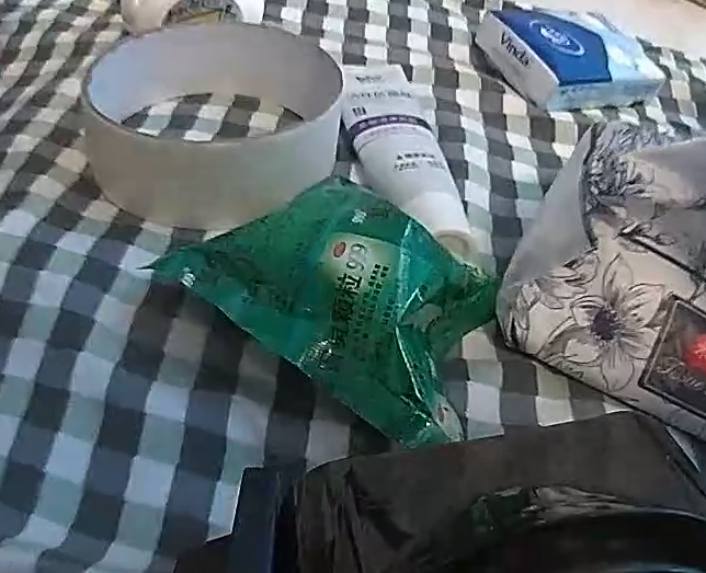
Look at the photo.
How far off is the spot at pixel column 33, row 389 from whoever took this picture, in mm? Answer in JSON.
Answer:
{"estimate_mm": 143}
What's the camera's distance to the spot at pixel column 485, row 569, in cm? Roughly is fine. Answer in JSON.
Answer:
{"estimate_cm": 7}
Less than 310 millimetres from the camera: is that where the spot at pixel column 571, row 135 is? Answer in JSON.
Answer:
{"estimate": true}
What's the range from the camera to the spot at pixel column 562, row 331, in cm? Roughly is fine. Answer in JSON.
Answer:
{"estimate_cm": 17}
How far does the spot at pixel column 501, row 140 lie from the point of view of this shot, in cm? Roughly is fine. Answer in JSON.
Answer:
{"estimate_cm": 24}
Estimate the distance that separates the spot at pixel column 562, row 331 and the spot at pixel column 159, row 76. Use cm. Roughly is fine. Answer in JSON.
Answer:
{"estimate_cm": 16}
